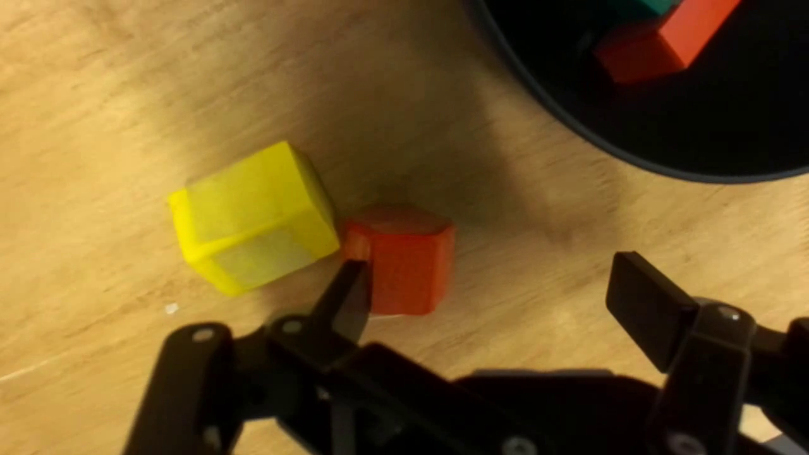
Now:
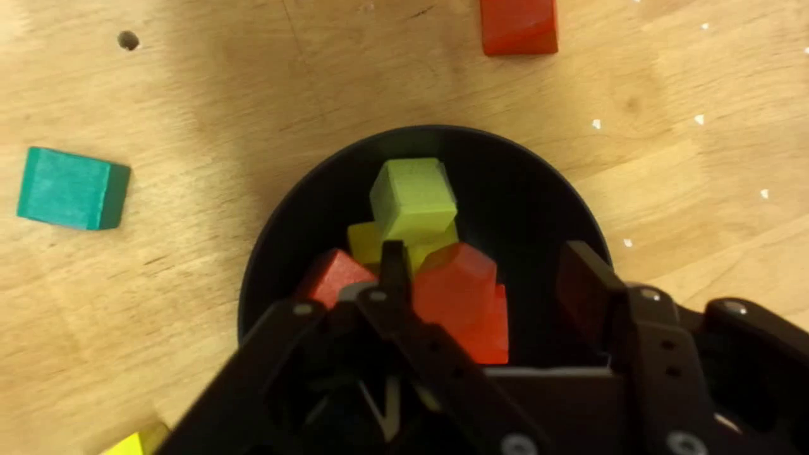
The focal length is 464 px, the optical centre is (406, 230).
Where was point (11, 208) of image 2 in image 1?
out of view
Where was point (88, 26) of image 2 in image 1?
out of view
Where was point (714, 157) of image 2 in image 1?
out of view
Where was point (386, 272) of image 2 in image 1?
on the gripper
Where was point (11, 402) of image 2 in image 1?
[39, 107]
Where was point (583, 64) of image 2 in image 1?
out of view
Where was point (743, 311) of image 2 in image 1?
on the gripper
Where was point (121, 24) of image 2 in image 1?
out of view
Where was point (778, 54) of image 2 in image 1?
out of view
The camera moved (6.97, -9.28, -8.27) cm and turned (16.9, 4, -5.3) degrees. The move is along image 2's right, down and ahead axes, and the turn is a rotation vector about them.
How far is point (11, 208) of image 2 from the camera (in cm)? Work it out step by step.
Same point in image 1: out of view, so can't triangulate
Depth by eye ≈ 22.7 cm
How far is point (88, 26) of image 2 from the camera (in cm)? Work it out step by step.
Same point in image 1: out of view, so can't triangulate
Depth by eye ≈ 22.9 cm
